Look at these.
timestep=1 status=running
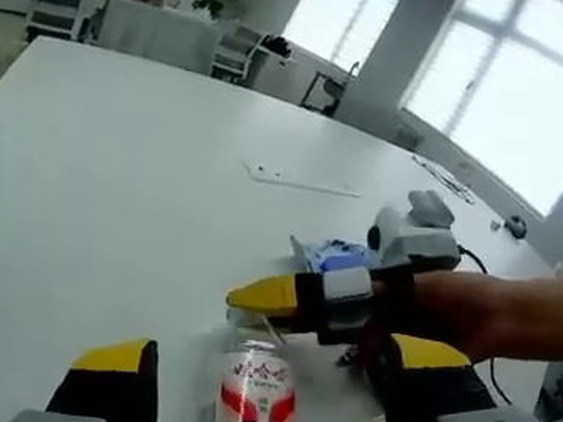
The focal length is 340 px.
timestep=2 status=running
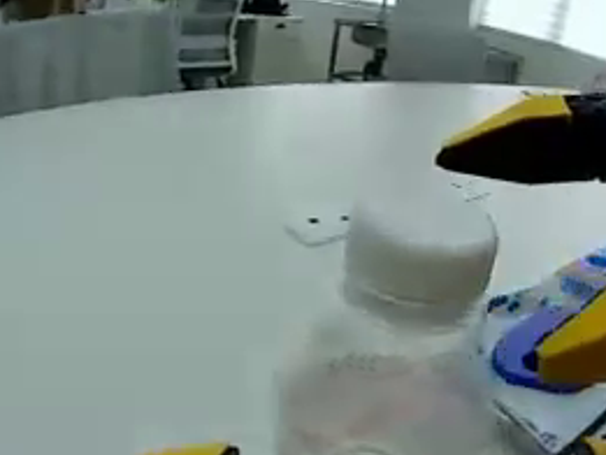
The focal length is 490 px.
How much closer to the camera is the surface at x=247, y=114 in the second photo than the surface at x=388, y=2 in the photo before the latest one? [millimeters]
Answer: 2233 millimetres.
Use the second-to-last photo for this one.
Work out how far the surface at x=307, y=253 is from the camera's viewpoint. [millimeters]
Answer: 394 millimetres.
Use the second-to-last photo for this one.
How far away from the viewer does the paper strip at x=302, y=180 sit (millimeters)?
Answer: 633 millimetres.
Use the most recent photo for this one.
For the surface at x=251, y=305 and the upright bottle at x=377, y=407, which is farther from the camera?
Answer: The surface at x=251, y=305.
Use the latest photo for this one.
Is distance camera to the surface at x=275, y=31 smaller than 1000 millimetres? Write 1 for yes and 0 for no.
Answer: 0
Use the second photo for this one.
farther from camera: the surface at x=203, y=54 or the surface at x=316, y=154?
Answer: The surface at x=203, y=54.
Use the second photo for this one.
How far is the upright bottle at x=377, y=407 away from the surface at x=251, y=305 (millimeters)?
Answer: 260 millimetres.
